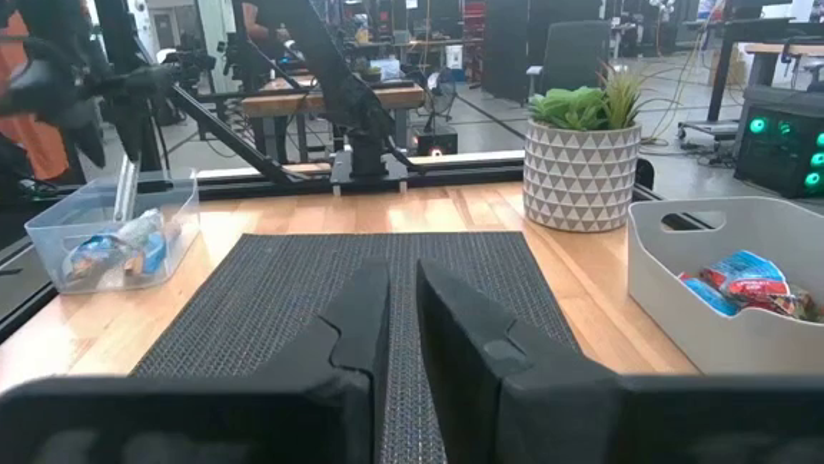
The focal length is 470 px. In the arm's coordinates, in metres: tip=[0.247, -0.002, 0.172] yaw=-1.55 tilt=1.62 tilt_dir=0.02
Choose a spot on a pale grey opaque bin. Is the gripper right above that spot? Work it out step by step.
Pale grey opaque bin: pixel (683, 324)
Where the gripper would land: below the picture
Error right in the picture ≈ 0.221 m
Error up in the picture ≈ 0.204 m
Picture right, in the arm's axes = (cos(yaw), sin(yaw)) = (cos(-1.55), sin(-1.55)) = (0.021, -1.000)
Picture up, in the arm's axes = (-sin(yaw), cos(yaw)) = (1.000, 0.021)
Move = error right × picture right + error up × picture up = 0.221 × (0.021, -1.000) + 0.204 × (1.000, 0.021) = (0.209, -0.217) m
Goal = tip + move = (0.247, -0.002) + (0.209, -0.217) = (0.456, -0.219) m
Distance to move = √(0.209² + (-0.217)²) = 0.301 m
Lined up (within 0.02 m)? 0.301 ≥ 0.02, so no
